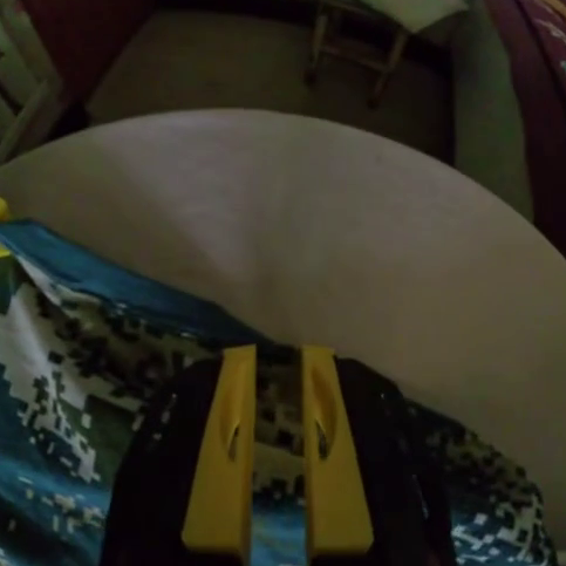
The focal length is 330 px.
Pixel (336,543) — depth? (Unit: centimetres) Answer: Close to 5.0 centimetres.
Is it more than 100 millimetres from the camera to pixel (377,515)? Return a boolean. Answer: false
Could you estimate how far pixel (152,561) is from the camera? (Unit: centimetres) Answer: 4.5 centimetres from the camera.
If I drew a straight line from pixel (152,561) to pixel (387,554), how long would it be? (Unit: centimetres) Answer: About 4.7 centimetres, straight-line.
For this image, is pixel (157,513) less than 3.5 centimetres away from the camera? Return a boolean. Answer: false
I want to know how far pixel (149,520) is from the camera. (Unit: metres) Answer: Somewhere near 0.054 metres.
